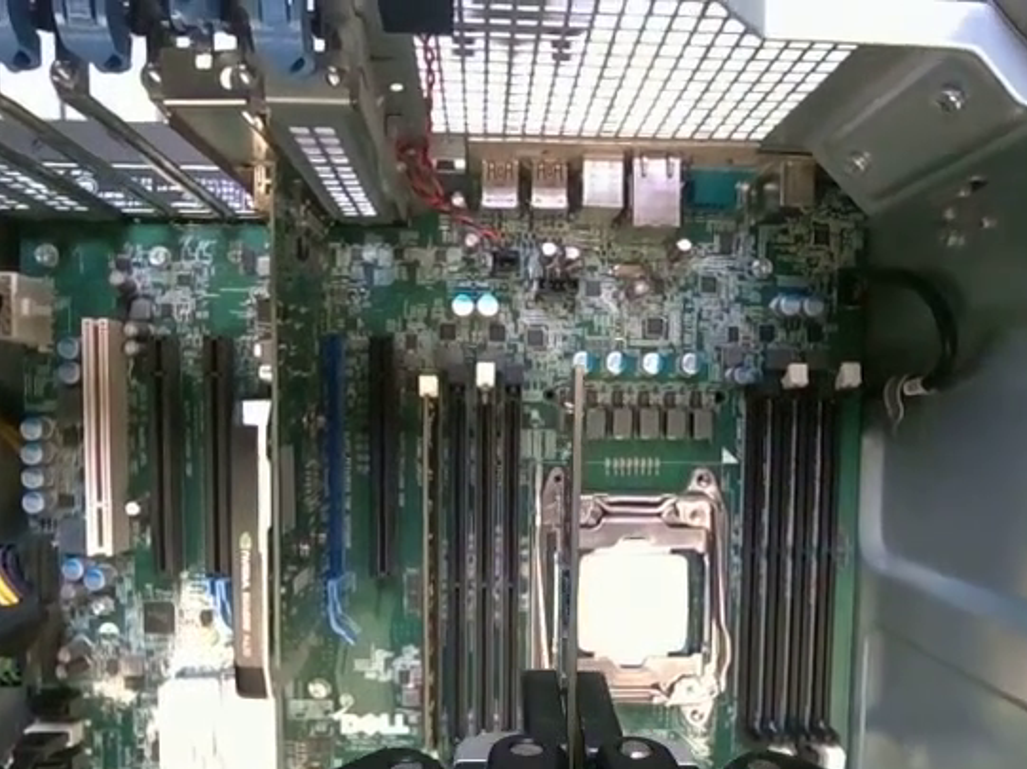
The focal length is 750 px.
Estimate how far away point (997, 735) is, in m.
0.22
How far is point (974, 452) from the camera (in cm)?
23.1
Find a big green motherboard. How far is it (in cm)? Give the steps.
Position in the image: (321, 561)
Opposite edges: (53, 536), (857, 444)
Size in pixels = sqrt((857 - 53)^2 + (536 - 444)^2) = 809 px
Actual size ≈ 31.0 cm
Distance from the camera = focal length * actual size / size in pixels = 750 * 31.0 / 809 = 28.7 cm
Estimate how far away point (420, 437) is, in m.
0.29
